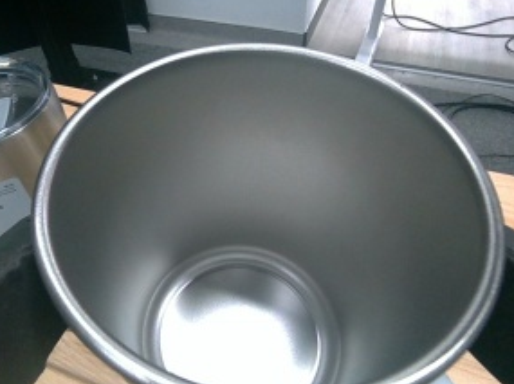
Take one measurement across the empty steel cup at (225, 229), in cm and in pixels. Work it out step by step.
Real size ≈ 7.9 cm
Opposite edges: (35, 229), (502, 229)
Apparent size = 502 − 35 = 467 px
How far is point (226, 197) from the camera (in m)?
0.116
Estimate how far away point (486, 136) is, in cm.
133.3
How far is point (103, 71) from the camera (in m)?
1.668
